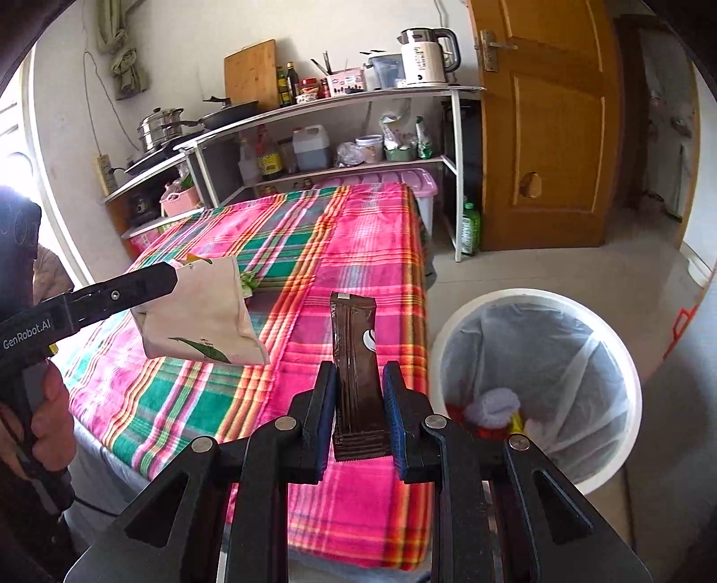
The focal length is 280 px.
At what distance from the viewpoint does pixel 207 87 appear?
0.99 m

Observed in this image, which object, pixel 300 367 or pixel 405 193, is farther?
pixel 405 193

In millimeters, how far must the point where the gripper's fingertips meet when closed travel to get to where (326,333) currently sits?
108

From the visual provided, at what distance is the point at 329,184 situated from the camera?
1.20 meters

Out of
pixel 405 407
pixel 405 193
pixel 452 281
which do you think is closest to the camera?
pixel 405 407

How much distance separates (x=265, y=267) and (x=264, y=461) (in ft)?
1.00

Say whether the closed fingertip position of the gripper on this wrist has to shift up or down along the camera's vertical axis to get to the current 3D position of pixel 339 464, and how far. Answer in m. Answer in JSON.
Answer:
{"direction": "down", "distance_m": 0.062}

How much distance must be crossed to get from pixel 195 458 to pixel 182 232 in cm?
63.7

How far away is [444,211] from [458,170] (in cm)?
45.5

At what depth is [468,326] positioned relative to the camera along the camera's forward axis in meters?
0.29

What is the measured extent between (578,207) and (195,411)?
1.51m

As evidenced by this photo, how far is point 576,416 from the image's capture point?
0.25 metres

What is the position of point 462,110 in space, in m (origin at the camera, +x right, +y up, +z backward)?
(0.496, 0.900, -1.000)

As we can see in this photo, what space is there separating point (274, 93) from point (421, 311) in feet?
4.29

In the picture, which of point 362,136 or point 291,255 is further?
point 362,136

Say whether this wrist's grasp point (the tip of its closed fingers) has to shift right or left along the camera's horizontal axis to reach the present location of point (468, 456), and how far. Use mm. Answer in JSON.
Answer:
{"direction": "right", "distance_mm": 29}

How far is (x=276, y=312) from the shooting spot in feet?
0.88

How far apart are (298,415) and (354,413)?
30 mm

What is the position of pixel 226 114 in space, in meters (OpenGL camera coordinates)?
(-0.537, 0.777, -0.853)

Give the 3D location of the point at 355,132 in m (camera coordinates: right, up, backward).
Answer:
(-0.006, 0.834, -1.182)

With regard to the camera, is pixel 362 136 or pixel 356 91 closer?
pixel 356 91

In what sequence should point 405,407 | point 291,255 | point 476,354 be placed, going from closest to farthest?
point 405,407 < point 476,354 < point 291,255

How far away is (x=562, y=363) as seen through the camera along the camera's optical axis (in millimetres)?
285

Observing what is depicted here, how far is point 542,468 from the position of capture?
2.05 inches

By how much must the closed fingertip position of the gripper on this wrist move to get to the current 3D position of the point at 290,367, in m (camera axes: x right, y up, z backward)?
(-0.053, -0.015, -0.081)

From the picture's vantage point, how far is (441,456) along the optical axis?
0.07m

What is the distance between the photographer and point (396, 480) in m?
0.14
